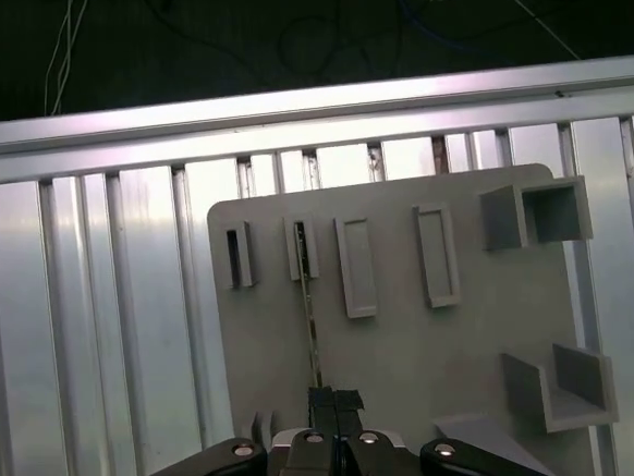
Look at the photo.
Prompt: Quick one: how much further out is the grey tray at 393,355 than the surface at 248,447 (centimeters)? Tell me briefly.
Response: 14.5 cm, approximately.

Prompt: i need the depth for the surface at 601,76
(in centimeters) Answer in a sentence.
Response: The camera is 27.3 cm from the surface at 601,76.

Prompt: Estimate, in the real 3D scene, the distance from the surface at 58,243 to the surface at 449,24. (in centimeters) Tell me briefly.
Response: Estimated: 114.9 cm.

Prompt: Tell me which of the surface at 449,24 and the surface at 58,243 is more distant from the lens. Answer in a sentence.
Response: The surface at 449,24 is farther.

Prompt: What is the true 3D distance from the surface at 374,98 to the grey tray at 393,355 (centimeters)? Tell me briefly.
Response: 15.5 cm

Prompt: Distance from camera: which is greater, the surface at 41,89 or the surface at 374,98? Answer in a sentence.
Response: The surface at 41,89 is deeper.

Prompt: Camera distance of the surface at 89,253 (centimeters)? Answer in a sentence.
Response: The camera is 25.4 cm from the surface at 89,253.

